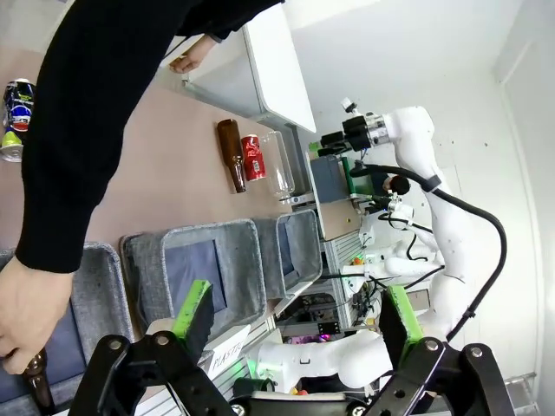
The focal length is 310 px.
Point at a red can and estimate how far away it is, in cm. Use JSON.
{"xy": [255, 171], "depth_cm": 88.2}
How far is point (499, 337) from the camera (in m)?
2.829
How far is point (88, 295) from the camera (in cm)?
38.0
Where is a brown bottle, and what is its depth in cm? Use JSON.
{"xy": [228, 130], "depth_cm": 79.8}
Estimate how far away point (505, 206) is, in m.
2.855
